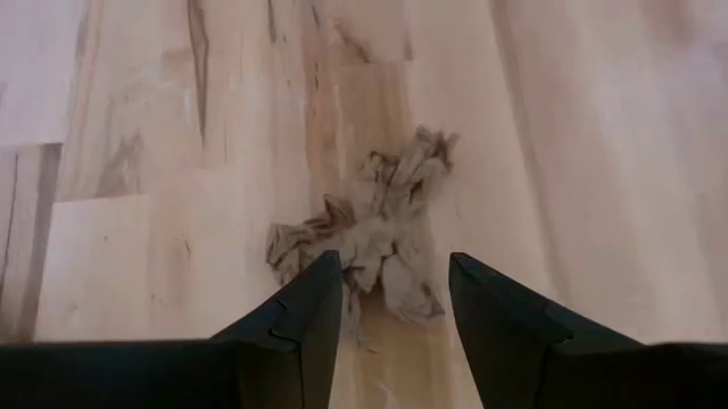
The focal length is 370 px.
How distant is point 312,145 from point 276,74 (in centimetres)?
4.5

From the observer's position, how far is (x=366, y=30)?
19.4 centimetres

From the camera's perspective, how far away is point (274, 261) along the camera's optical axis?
15.5 centimetres

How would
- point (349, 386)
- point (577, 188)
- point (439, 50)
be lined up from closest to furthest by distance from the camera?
point (349, 386), point (577, 188), point (439, 50)

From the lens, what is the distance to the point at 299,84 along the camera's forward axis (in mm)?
185

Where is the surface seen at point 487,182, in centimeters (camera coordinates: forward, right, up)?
(17.0, 5.6, 1.2)

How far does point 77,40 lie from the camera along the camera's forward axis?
0.638 feet

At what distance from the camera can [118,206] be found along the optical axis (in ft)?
0.554

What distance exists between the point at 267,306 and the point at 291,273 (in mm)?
82

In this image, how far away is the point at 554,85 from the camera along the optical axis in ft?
0.604

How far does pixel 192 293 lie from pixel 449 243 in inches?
4.47

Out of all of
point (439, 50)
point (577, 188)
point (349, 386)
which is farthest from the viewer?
point (439, 50)

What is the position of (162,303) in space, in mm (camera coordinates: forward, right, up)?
(157, -88, -41)

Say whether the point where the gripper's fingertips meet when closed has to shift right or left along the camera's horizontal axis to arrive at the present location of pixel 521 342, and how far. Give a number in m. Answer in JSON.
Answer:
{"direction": "right", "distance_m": 0.018}

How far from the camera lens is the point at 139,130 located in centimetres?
18.0

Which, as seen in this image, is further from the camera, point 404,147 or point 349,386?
point 404,147

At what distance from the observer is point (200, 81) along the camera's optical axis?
0.613 ft

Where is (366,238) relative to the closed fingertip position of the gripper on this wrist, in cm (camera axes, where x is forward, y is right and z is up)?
(4.0, -1.0, 0.7)

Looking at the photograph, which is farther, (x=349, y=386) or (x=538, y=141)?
(x=538, y=141)

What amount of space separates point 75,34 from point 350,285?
0.658 ft

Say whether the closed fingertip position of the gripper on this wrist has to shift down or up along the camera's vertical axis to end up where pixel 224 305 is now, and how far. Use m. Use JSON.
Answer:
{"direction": "down", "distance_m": 0.022}

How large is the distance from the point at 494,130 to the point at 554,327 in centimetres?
13.1

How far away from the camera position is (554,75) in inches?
7.31

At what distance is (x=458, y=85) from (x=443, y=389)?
0.460 feet

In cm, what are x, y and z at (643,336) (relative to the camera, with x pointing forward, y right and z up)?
(15.1, 11.5, -5.3)

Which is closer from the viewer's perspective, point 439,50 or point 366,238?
point 366,238

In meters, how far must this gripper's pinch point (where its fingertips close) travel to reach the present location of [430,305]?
0.053
